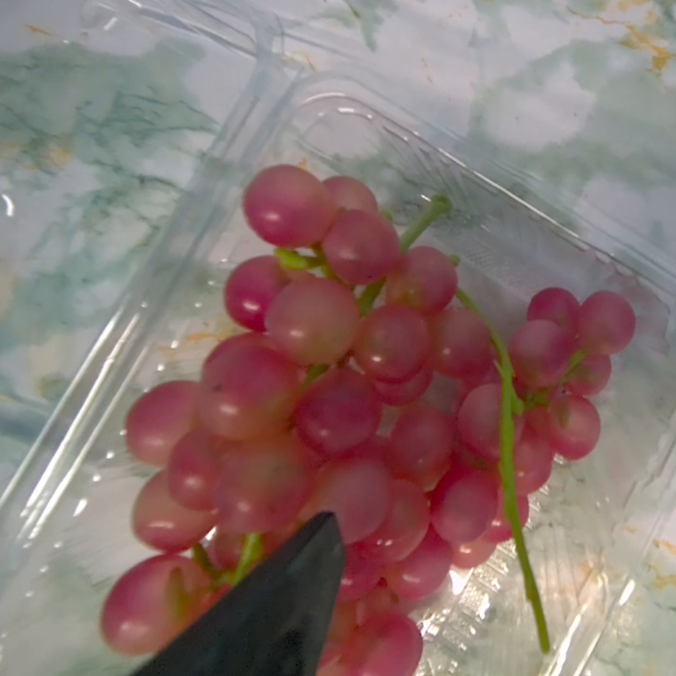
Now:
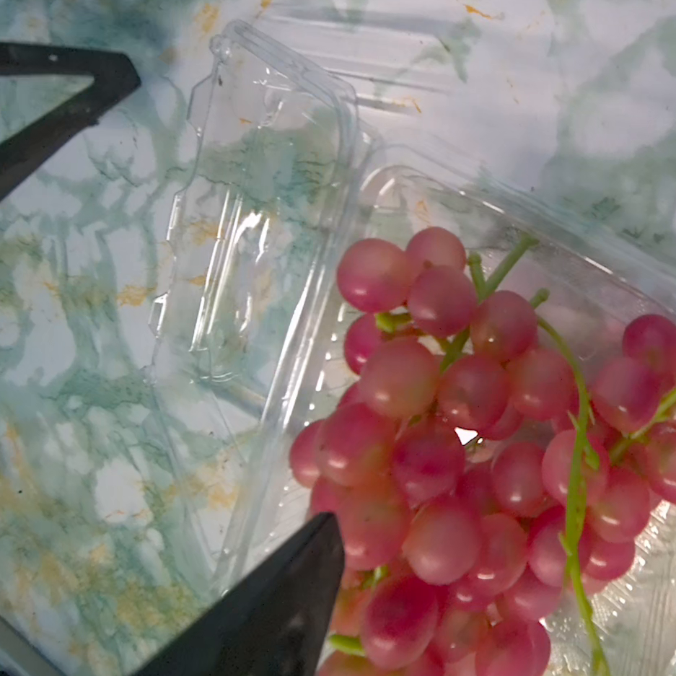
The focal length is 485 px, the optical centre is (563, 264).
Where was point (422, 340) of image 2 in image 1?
[342, 286]
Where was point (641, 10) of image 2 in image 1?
[558, 28]
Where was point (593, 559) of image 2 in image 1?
[492, 519]
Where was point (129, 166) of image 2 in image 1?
out of view
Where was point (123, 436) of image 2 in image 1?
out of view
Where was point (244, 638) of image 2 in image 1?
on the gripper
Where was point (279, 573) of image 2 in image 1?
on the gripper
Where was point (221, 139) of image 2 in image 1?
out of view
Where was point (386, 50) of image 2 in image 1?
out of view
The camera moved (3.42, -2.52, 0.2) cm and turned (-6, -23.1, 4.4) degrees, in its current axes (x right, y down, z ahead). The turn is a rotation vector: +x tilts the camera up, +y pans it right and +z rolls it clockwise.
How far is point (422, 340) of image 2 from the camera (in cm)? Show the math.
In image 1: (342, 286)
Lens distortion: small
With the camera's turn undone = (342, 286) rotated by (6, 23.1, -4.4) degrees = (551, 243)
Shift in x = 551 - 422 = 129 px
Pixels from centre = 551 - 563 = -12 px
Depth = (focal length · move right - pixels from centre · move ahead) / shift = (485 · 3.42 - (-12) · 0.2) / 129 = (1658.7 - (-2.4)) / 129 = 1661.1 / 129 = 12.9 cm
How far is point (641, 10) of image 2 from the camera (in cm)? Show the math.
In image 1: (558, 28)
Lens distortion: small, but non-square pixels can throw off triangulation
Depth by eye ≈ 15.5 cm
